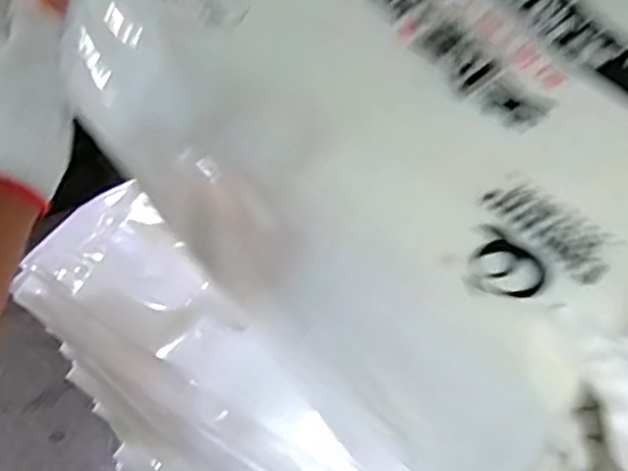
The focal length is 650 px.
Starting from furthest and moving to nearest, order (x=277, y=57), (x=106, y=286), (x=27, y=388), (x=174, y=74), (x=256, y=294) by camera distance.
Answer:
(x=27, y=388) > (x=106, y=286) > (x=277, y=57) > (x=174, y=74) > (x=256, y=294)

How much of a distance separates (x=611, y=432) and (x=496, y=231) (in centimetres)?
12.3

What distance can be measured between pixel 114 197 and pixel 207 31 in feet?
0.721

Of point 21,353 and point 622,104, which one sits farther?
point 21,353

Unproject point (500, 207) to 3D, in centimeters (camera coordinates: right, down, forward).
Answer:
(11.1, -1.6, 39.2)

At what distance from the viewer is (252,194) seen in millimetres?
336

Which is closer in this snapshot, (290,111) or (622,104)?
(290,111)

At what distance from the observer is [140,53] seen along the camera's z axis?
0.365 m

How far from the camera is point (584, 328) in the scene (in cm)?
35.0

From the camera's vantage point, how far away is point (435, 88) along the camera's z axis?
453mm

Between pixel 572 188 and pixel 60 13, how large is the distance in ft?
1.082

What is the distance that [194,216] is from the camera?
12.31 inches

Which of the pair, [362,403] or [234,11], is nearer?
[362,403]

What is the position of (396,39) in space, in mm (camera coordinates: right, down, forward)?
(57, -136, 464)

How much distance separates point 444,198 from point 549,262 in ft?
0.229

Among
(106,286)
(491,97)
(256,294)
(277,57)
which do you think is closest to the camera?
(256,294)

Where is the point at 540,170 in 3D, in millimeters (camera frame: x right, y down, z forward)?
(146, -42, 428)

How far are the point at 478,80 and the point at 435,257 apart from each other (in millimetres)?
168

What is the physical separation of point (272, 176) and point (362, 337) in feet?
0.316

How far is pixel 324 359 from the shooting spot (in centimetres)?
32.3

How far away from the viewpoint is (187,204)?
0.315m

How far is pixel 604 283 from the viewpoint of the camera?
1.215 feet

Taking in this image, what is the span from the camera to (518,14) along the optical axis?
0.522 metres
